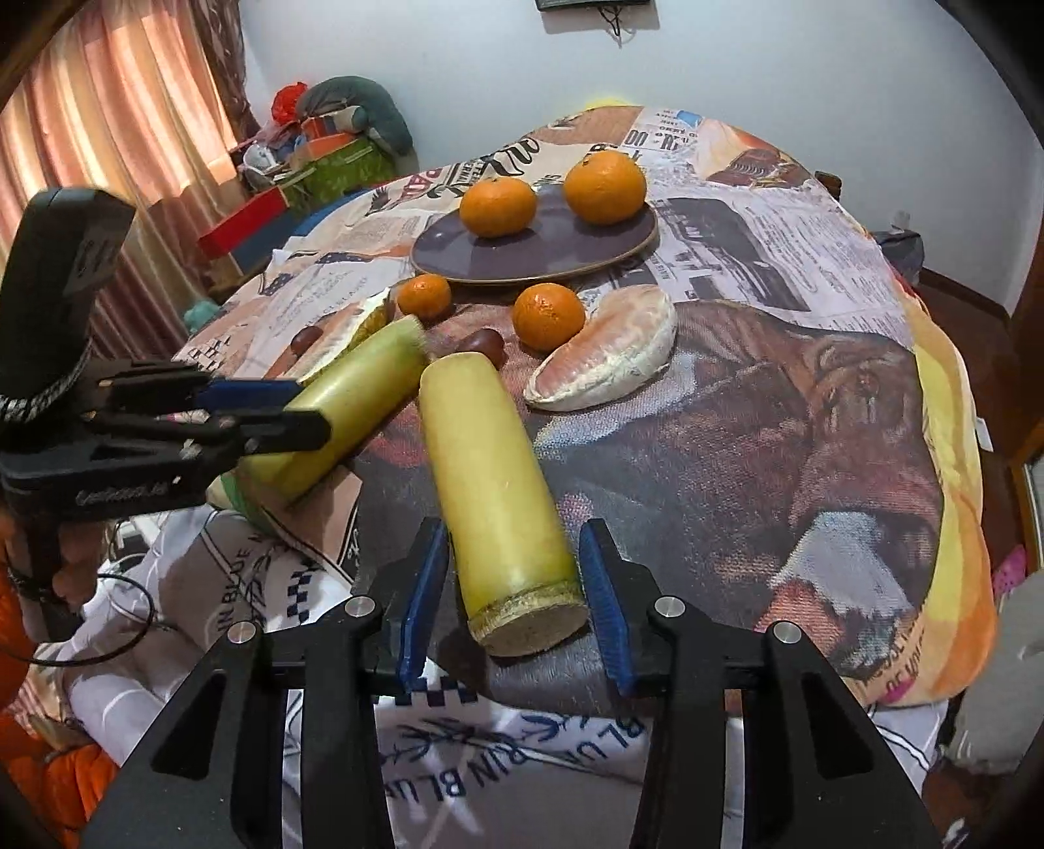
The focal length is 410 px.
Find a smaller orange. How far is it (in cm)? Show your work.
Location: (549, 313)
Edges: (517, 335), (575, 294)
Size in pixels = sqrt((575 - 517)^2 + (335 - 294)^2) = 71 px
Real size: about 3.6 cm
Depth = focal length * real size / size in pixels = 410 * 3.6 / 71 = 20.8 cm
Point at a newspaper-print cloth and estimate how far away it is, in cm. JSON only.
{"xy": [795, 473], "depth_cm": 14.6}
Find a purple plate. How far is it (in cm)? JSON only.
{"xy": [556, 245], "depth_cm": 28.5}
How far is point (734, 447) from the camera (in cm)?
15.1
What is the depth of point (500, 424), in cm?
13.8
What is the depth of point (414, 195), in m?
0.453
